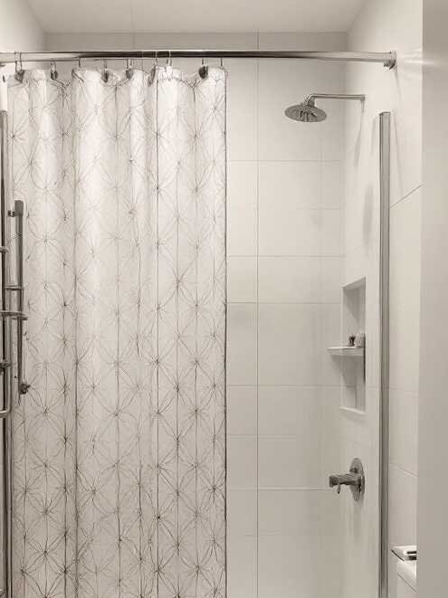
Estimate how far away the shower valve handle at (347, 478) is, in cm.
299.6
